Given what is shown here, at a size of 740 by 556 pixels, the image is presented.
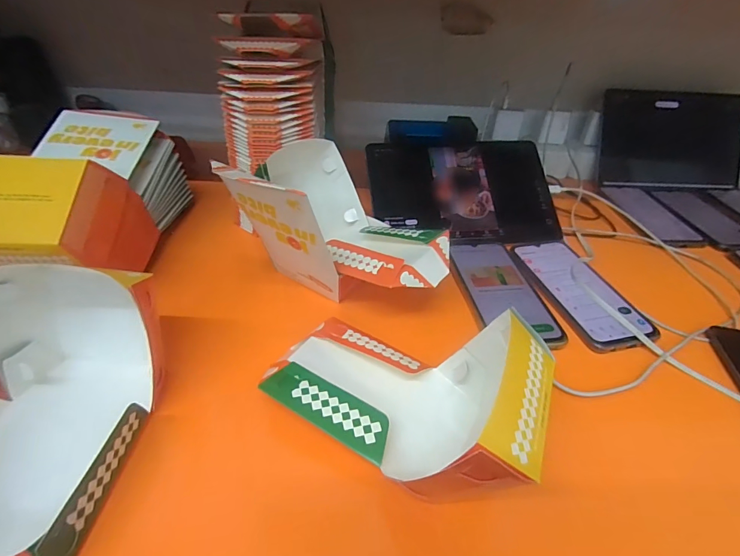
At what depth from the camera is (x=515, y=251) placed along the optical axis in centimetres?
49.4

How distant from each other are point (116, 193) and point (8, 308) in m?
0.139

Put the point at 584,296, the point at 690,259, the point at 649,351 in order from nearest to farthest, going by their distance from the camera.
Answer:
the point at 649,351 → the point at 584,296 → the point at 690,259

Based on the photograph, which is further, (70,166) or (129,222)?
(129,222)

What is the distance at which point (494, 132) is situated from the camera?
2.237 ft

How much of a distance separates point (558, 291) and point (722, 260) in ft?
0.875

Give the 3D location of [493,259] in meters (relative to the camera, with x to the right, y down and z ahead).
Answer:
(0.149, -0.023, 0.481)

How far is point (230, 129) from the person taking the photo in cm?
46.3

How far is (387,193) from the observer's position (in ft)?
1.720

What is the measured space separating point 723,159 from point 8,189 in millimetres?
973

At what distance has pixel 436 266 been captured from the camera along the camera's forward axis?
15.22 inches

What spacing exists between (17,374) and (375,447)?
0.285 metres

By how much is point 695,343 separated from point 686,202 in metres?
0.328

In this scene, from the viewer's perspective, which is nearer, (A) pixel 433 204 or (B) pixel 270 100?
(B) pixel 270 100

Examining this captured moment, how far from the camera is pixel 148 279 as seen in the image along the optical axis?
300mm

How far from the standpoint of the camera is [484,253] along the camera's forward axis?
1.604 ft

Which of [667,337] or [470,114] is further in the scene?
[470,114]

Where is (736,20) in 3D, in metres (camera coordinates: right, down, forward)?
(0.599, -0.420, 0.647)

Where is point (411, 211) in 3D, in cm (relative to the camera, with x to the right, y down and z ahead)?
(5.5, -8.7, 51.9)

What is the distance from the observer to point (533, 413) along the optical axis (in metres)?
0.230

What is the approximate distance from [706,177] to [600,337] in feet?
1.717

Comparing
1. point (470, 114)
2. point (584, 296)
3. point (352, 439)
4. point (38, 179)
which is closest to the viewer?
point (352, 439)

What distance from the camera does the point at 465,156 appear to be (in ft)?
1.824
